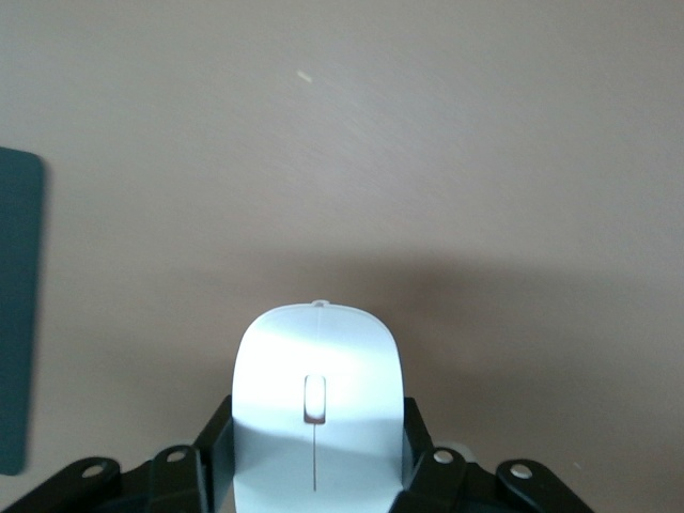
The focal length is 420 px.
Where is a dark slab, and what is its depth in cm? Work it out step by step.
Pixel: (19, 310)
Endpoints: (23, 152), (23, 470)
Span in pixels = 470 − 152 = 318 px
Physical span ≈ 20.5 cm
Depth = focal length × physical span / span in pixels = 420 × 20.5 / 318 = 27.1 cm
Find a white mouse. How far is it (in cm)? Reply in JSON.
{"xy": [317, 406], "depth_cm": 13.5}
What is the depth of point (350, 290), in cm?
22.9
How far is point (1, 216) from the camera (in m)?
0.245
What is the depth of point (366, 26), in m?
0.208
